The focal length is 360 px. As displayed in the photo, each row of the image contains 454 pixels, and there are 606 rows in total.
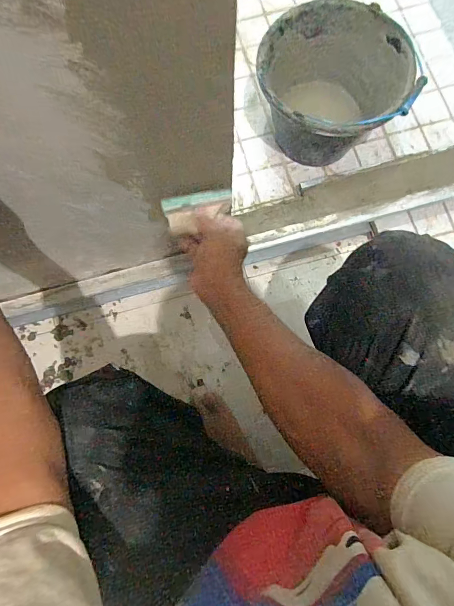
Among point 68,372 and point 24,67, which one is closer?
point 24,67

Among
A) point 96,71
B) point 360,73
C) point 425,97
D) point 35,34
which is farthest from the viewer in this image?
point 425,97

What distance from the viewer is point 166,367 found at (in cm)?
74.3

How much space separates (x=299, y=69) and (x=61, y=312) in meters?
0.731

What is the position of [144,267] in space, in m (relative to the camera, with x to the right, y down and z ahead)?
(-0.162, -0.071, 0.702)

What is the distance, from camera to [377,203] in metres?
0.744

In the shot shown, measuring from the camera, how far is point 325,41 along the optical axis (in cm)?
71.2

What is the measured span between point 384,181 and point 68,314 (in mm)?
734

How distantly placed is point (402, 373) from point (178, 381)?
18.86 inches

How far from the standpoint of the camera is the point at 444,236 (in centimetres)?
77.0

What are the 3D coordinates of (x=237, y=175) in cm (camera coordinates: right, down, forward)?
(2.4, -29.5, 81.7)

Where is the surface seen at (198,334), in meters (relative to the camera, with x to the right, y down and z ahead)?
(-0.061, 0.065, 0.751)

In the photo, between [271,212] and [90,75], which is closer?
[90,75]

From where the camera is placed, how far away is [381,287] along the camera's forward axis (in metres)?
0.366

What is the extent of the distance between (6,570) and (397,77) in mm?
903

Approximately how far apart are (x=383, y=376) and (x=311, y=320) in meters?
0.103

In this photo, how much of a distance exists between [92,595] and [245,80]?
0.965m

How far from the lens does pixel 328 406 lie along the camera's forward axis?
0.372m

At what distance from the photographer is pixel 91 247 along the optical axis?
0.588m

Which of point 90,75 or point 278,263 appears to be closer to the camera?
point 90,75

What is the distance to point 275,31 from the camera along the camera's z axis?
0.651 meters

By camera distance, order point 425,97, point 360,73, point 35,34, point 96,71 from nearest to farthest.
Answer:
point 35,34
point 96,71
point 360,73
point 425,97

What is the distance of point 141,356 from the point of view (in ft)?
2.455
